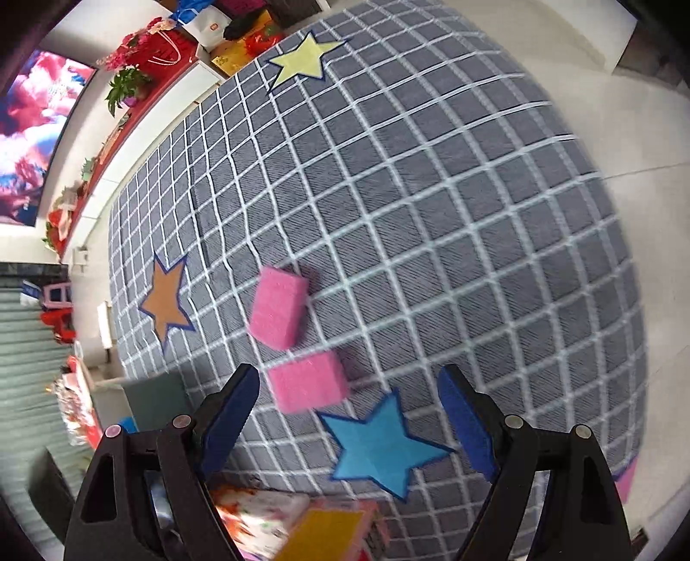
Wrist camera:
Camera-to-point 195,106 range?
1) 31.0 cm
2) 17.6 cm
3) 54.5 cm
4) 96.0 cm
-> 1)
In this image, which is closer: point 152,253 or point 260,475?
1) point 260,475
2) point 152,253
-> 1)
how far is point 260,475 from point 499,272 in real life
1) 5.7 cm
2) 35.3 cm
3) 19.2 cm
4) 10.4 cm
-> 2)
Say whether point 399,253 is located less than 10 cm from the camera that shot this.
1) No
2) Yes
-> 1)
